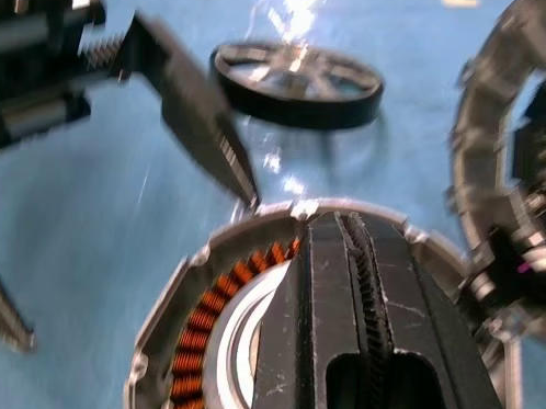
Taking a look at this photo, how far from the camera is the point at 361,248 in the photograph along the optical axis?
8.1 centimetres

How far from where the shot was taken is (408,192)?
19.0 cm

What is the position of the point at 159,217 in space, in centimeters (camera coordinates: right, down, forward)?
(-5.0, 0.6, 19.3)

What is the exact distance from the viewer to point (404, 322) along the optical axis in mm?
62

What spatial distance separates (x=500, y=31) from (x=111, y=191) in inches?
6.80

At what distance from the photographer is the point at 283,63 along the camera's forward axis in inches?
8.66

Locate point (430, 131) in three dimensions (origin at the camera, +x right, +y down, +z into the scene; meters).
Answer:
(0.081, -0.038, 0.216)

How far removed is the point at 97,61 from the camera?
15.8 cm

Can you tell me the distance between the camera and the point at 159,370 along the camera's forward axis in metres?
0.118

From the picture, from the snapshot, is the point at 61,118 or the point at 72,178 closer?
the point at 61,118

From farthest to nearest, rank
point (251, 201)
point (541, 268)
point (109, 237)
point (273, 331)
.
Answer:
1. point (109, 237)
2. point (251, 201)
3. point (541, 268)
4. point (273, 331)

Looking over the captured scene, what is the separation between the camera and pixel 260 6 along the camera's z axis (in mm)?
329

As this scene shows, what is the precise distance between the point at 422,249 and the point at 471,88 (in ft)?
0.167

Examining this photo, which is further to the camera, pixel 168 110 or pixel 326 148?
pixel 326 148

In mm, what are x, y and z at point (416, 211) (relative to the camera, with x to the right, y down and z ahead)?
(62, 3, 182)

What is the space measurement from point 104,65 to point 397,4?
0.245 m

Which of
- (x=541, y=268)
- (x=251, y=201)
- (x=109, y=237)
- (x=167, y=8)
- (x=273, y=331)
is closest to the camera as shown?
(x=273, y=331)

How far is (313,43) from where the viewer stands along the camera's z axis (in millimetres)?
285

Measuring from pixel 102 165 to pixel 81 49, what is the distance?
0.245 feet

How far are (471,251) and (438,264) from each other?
0.047 ft

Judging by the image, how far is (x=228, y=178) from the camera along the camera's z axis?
13.9cm

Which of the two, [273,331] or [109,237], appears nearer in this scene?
[273,331]

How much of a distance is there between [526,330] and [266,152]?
141mm
